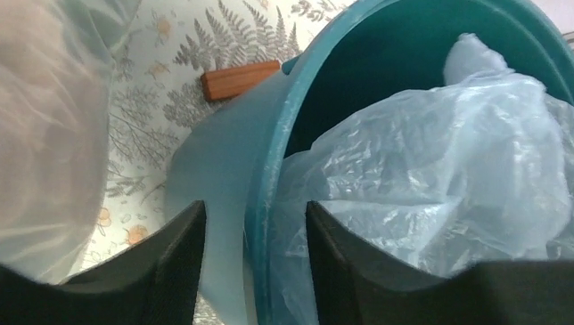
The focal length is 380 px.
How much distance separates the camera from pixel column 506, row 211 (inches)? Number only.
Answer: 6.6
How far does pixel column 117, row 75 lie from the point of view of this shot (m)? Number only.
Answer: 0.353
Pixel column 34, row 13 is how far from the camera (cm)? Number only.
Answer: 13.9
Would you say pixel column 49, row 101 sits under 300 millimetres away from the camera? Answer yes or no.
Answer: Yes
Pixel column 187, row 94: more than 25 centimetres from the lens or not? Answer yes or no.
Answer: Yes
